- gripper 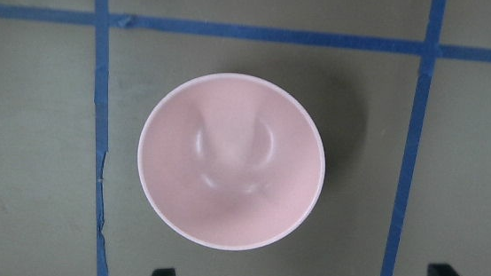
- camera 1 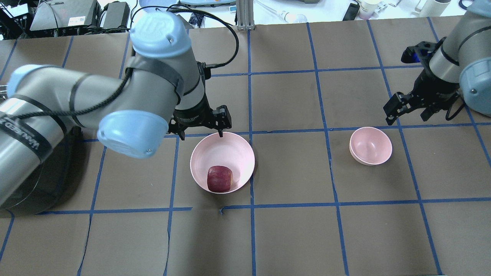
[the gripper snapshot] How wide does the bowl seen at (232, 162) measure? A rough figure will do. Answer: around 5 inches
